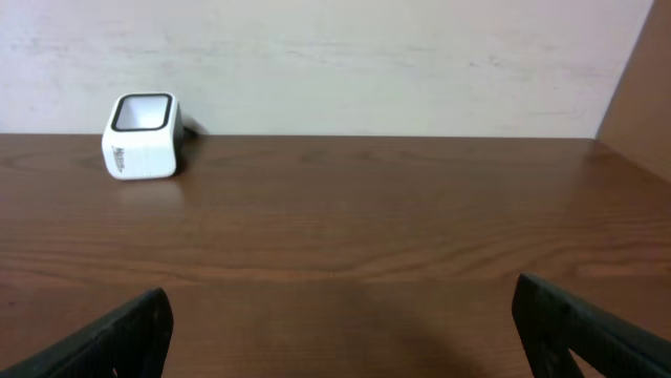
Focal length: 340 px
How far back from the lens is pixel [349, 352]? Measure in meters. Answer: 0.261 m.
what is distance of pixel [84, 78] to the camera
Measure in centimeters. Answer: It's roughly 54.6 cm from the lens.
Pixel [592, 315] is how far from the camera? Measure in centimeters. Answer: The camera is 6.9 cm from pixel [592, 315].
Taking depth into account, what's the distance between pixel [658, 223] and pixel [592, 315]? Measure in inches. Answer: Roughly 19.8 in.
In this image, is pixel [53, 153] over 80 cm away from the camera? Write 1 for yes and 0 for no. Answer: 0
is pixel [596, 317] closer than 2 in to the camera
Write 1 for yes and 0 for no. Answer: 0
